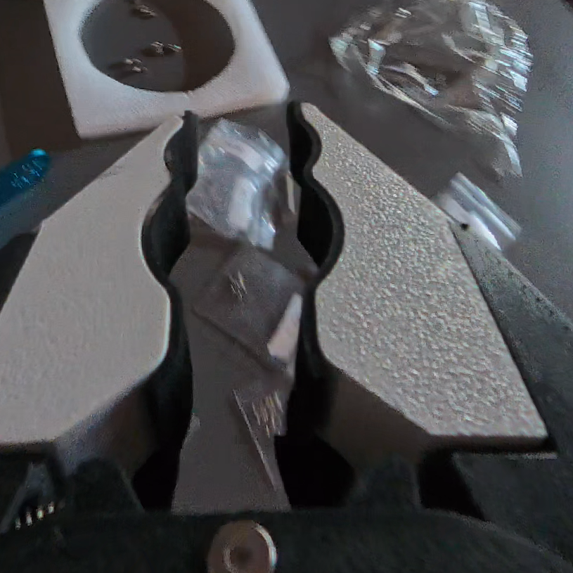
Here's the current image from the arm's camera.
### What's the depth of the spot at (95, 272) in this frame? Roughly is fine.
9 cm.

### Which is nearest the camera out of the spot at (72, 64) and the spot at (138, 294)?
The spot at (138, 294).

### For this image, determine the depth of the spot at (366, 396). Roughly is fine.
7 cm.

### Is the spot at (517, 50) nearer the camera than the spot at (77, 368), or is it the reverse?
The spot at (77, 368).

